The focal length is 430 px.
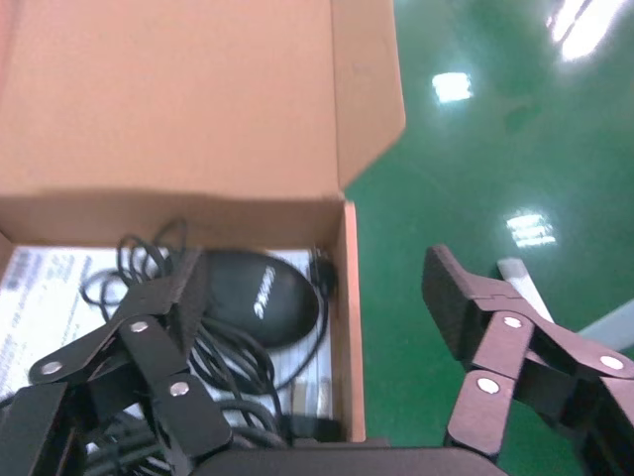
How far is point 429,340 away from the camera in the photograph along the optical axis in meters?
0.878

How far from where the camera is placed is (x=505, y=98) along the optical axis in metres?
1.225

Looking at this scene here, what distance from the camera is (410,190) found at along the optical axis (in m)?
1.057

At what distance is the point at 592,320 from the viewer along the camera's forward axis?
91.9 cm

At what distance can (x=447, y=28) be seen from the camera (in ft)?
4.422

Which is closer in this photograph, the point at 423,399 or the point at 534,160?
the point at 423,399

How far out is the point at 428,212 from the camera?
3.372ft

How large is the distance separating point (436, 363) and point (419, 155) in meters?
0.521

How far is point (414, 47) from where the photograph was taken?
1.302 metres

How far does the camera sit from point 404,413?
31.86 inches

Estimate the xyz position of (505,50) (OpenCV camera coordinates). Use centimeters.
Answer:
(56.1, -56.0, 132.1)

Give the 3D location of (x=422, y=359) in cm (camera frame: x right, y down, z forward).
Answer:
(20.7, 23.9, 86.0)

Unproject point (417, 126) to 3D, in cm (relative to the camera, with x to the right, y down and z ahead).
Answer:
(26.3, -29.3, 115.6)

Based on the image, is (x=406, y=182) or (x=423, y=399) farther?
(x=406, y=182)

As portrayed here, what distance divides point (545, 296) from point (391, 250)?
334 millimetres

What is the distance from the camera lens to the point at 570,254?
99.4 centimetres

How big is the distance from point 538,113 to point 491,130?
0.156 m

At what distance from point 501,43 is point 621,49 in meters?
0.372

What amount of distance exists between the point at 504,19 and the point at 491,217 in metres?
0.755

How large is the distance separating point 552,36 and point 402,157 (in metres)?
0.709
